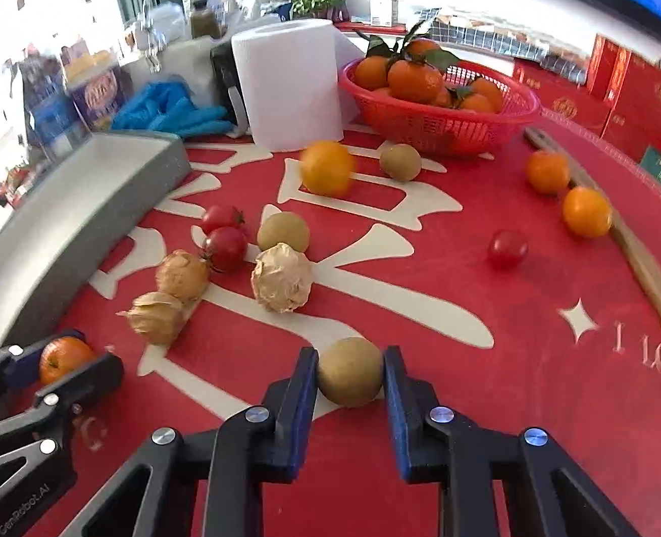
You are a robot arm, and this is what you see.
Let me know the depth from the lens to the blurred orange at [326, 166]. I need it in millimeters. Close to 181 millimeters.
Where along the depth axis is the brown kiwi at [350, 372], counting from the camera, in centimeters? Estimated at 10.3 centimeters.
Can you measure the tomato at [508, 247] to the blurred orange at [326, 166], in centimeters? ~11.3 centimeters
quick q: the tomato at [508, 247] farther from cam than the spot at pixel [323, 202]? Nope.
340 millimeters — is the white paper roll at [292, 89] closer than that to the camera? Yep.
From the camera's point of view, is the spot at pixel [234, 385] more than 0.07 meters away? Yep.
